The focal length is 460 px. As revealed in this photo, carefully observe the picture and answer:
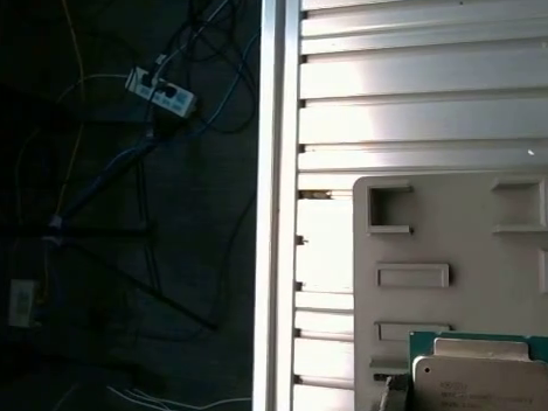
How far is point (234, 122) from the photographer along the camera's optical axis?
4.166ft

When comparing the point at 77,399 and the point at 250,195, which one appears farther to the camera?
the point at 77,399

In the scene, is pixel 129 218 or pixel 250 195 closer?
pixel 250 195

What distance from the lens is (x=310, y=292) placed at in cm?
38.8

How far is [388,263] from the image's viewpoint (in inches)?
14.16

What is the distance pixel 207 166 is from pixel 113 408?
751 mm

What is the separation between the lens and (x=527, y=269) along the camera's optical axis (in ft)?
1.07

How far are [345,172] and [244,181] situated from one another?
87.3 centimetres

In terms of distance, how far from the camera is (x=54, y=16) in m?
1.54

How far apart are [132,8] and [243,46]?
0.40 m

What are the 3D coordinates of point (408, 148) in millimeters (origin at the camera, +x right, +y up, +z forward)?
(108, 46, 368)

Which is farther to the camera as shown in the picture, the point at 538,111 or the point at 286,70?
the point at 286,70

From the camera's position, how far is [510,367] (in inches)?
5.35

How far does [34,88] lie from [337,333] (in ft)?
4.97

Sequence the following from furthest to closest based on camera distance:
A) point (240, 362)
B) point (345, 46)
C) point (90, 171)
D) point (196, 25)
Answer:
point (90, 171), point (196, 25), point (240, 362), point (345, 46)

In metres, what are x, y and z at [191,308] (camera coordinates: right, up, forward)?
(-0.225, -0.283, 1.278)

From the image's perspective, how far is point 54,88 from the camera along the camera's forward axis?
152.4 centimetres

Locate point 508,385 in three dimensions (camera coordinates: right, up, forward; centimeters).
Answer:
(7.2, -5.5, 13.4)

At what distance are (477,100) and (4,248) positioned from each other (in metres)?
1.61

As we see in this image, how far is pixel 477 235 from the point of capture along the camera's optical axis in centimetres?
33.9

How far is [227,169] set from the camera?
4.160 feet

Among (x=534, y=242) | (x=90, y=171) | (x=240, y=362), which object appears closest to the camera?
(x=534, y=242)

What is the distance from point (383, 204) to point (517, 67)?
5.72 inches
